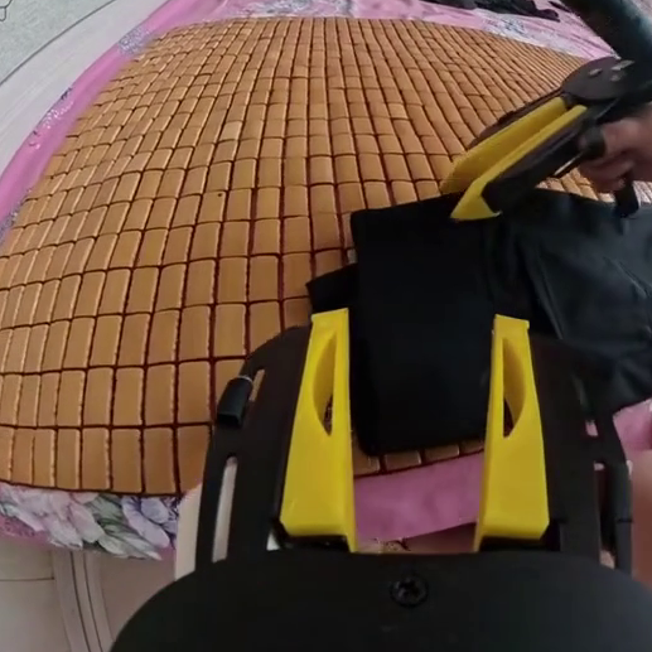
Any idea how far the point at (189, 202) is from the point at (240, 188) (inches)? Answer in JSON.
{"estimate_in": 2}
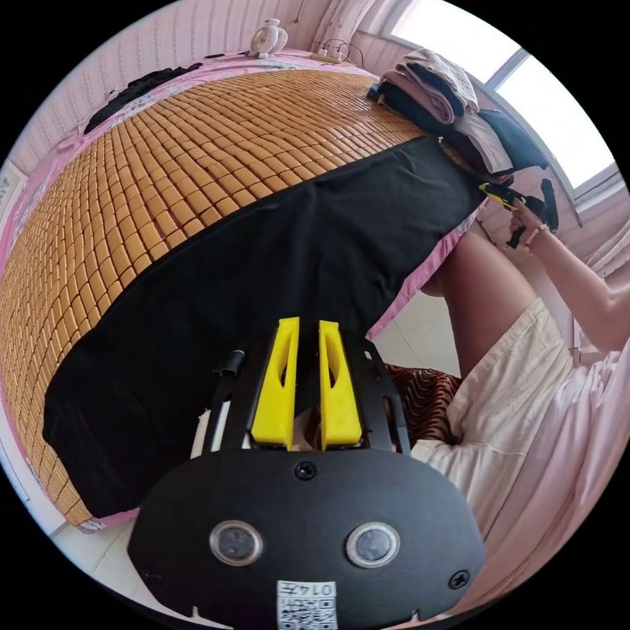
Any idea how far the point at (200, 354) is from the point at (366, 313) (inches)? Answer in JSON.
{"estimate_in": 8}
